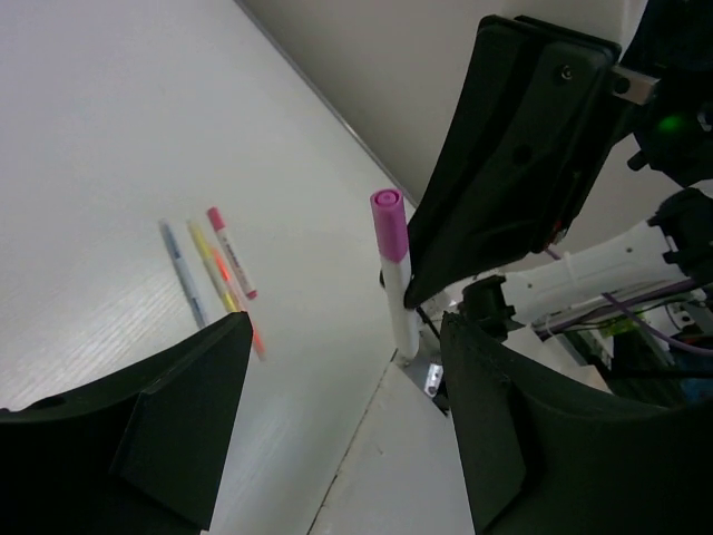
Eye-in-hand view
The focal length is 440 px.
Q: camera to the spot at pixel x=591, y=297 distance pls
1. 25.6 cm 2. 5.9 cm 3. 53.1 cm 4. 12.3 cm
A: 3. 53.1 cm
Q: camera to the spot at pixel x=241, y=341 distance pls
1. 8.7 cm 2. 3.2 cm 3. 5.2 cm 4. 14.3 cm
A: 4. 14.3 cm
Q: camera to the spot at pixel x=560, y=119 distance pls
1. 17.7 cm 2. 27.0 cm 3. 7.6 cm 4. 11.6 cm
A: 1. 17.7 cm
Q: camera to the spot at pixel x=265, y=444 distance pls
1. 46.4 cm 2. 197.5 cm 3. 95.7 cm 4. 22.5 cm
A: 1. 46.4 cm
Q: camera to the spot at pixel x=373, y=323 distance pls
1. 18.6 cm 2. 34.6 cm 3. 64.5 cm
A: 3. 64.5 cm
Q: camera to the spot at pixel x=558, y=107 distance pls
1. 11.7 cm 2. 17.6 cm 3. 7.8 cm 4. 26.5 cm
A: 2. 17.6 cm
